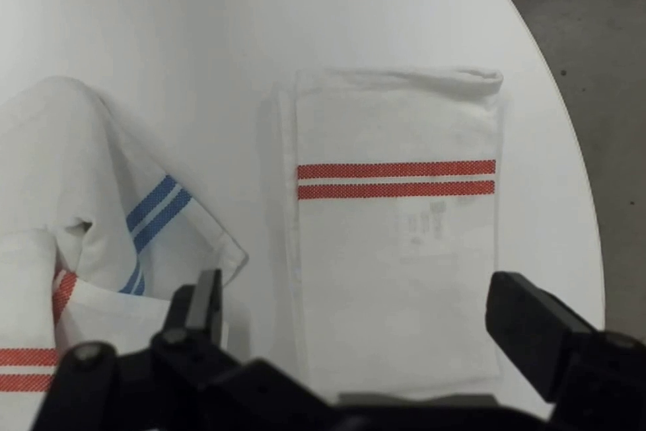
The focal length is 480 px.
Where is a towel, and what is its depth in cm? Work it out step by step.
Pixel: (391, 133)
Endpoints: (390, 71), (392, 393)
Apparent span = √((392 − 390)² + (393 − 71)²) = 322 px
Physical span ≈ 24.7 cm
Distance from the camera = focal length × physical span / apparent span = 480 × 24.7 / 322 = 36.8 cm
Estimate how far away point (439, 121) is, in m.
0.354
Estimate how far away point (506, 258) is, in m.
0.375
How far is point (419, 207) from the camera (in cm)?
36.5
